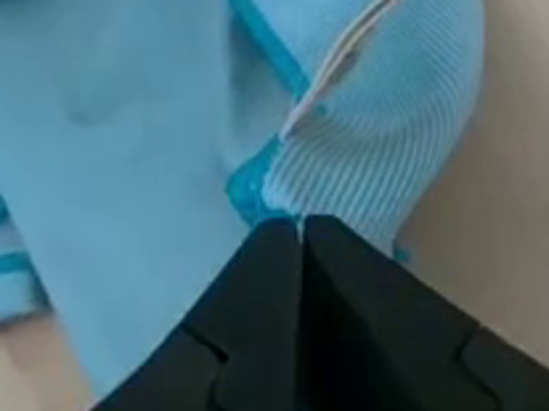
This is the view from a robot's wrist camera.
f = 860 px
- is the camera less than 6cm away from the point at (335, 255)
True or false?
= false
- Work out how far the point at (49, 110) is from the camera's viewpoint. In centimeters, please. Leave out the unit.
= 33
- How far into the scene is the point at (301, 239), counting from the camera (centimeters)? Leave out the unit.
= 10
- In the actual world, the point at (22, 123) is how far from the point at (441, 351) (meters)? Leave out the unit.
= 0.28
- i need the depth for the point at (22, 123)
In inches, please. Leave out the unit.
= 13
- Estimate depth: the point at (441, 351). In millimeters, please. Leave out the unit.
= 72
